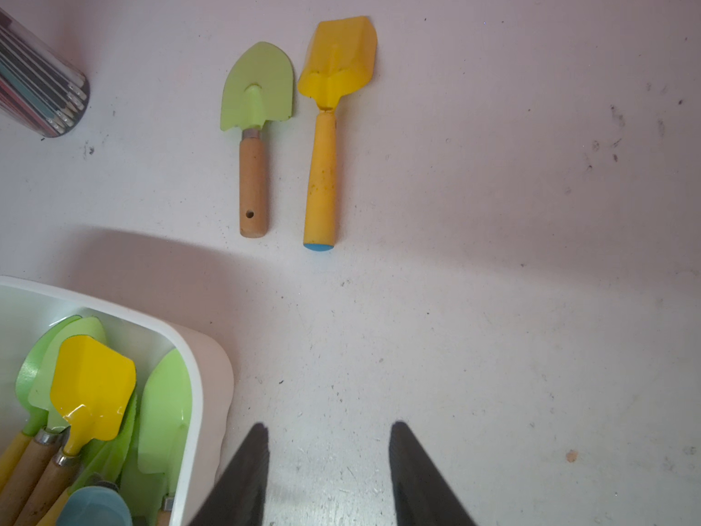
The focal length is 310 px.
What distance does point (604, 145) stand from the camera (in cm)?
23.9

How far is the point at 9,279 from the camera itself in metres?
0.22

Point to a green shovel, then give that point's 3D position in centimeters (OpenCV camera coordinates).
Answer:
[256, 86], at (-8.7, -15.1, 27.8)

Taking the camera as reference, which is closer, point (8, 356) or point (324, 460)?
point (324, 460)

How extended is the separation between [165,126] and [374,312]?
279 mm

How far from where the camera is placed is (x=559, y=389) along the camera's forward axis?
0.22m

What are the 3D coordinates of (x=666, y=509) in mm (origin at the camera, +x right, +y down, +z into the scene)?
(190, 139, 201)

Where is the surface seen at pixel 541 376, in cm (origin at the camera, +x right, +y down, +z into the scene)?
(13.0, 7.3, 22.1)

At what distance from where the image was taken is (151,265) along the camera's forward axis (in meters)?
0.28

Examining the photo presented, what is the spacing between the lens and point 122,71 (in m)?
0.33

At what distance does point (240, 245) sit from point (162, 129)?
0.15 meters

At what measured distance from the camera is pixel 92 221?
30.5 centimetres

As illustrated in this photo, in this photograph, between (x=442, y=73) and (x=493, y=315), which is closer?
(x=493, y=315)

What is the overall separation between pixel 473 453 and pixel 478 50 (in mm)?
291

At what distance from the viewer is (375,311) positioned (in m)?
0.24

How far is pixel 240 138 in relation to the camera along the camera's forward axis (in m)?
0.29

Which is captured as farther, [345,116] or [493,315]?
[345,116]

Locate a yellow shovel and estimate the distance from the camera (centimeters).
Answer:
(337, 63), 25.4 centimeters

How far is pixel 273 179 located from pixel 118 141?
193 mm
